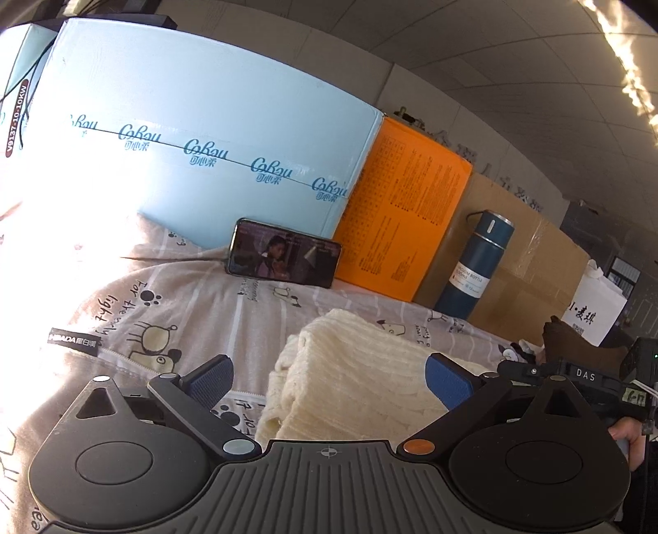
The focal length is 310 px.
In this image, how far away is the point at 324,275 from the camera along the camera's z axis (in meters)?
0.45

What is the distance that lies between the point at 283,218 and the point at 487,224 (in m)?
0.32

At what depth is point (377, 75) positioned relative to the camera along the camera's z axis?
3.37m

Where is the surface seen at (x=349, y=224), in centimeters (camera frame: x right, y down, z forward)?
(3.2, -9.7, 49.9)

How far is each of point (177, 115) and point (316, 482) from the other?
1.223 ft

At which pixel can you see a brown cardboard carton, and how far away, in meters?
(535, 263), 0.551 meters

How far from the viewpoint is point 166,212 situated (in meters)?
0.33

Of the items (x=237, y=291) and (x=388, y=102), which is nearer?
(x=237, y=291)

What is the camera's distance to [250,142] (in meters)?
0.34

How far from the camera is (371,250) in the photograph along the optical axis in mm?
519

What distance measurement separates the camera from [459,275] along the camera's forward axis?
49.0 cm

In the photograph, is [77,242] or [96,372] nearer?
[96,372]

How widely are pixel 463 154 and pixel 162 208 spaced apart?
462.3 centimetres

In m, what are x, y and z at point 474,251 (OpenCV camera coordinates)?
(0.240, -0.054, 0.471)

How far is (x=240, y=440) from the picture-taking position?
6.2 centimetres

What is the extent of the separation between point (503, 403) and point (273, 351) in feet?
0.69

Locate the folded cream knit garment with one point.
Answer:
(362, 370)

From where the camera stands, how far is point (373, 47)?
301.0cm

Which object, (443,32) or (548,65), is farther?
(443,32)
